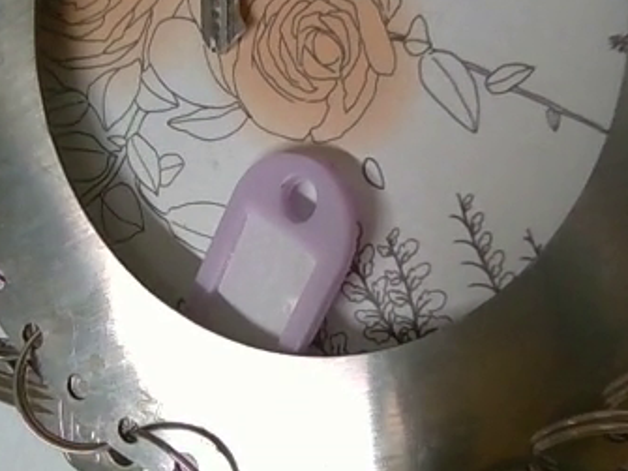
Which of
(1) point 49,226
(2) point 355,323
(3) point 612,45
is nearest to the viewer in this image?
(3) point 612,45

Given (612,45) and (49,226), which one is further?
(49,226)

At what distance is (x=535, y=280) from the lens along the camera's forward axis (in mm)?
91

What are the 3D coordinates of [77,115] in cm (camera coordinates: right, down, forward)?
(-3.7, -1.9, 12.7)

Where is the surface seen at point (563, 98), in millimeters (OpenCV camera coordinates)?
(31, -17, 90)

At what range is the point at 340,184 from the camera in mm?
105

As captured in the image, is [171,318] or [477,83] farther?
[171,318]

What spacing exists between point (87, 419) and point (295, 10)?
7.6cm

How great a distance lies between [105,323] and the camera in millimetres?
125

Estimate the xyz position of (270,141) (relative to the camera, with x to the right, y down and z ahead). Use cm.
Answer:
(-0.6, -1.4, 11.1)

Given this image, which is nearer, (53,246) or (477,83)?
(477,83)

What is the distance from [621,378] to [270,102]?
0.062m

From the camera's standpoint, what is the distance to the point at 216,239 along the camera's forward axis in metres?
0.115

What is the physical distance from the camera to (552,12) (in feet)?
0.294

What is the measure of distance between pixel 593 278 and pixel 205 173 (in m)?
0.061

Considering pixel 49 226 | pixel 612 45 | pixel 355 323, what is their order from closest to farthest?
pixel 612 45
pixel 355 323
pixel 49 226

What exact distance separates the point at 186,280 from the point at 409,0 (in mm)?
55

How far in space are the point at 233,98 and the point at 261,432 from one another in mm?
50

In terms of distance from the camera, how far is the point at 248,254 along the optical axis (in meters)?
0.113

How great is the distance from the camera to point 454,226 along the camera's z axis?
99 mm

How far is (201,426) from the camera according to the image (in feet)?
0.381

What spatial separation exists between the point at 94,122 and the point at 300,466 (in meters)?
0.064

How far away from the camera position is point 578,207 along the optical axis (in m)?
0.088
